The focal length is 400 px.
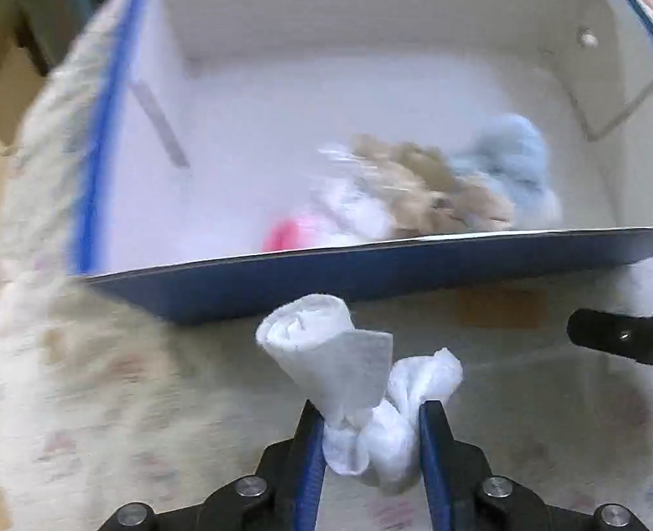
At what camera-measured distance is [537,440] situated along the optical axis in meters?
0.193

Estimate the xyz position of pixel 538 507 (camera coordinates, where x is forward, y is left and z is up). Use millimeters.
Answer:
(62, -42, -48)

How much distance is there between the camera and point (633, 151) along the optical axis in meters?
0.230

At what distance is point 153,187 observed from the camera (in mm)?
200

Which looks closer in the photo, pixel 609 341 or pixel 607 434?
pixel 609 341

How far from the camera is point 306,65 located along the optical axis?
29.3cm

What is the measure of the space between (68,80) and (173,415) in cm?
33.6

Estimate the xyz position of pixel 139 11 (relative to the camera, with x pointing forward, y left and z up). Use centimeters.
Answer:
(16.9, 10.5, 14.0)

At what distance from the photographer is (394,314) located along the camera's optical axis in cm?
23.0

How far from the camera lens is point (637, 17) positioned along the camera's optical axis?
183mm

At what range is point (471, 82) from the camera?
0.954 feet

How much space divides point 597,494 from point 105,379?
31.1 centimetres

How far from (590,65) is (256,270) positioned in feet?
1.069

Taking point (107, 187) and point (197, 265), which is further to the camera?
point (107, 187)

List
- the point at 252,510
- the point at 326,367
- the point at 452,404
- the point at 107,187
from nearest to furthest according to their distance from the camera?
1. the point at 252,510
2. the point at 326,367
3. the point at 107,187
4. the point at 452,404

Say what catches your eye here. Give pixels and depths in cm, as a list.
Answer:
- flat brown cardboard scrap [501, 309]: 23.1 cm
- pale cartoon-print quilt [130, 403]: 20.5 cm

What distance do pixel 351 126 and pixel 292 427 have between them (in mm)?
203

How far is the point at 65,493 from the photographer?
171mm
